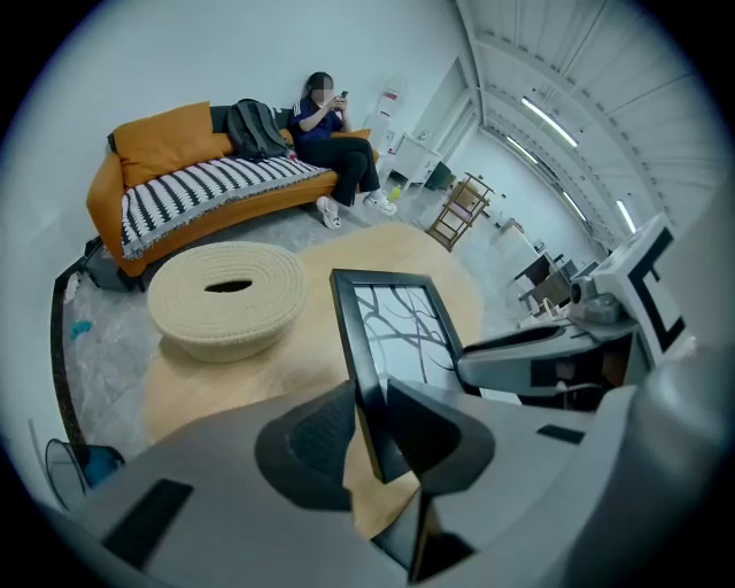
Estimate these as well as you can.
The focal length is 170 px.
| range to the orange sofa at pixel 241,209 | 26 inches |
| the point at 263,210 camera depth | 31 inches |
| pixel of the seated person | 333,144 |
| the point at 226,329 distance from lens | 6 inches |
